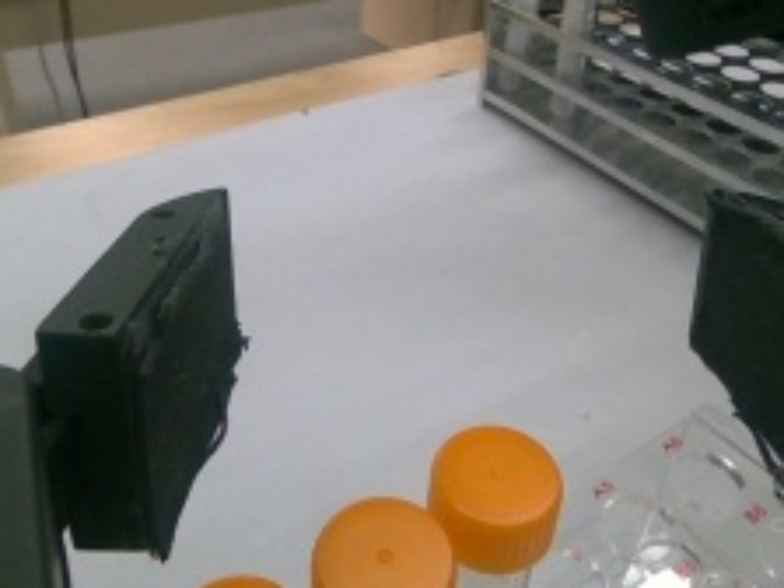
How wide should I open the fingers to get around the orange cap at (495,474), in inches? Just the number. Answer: 0.8
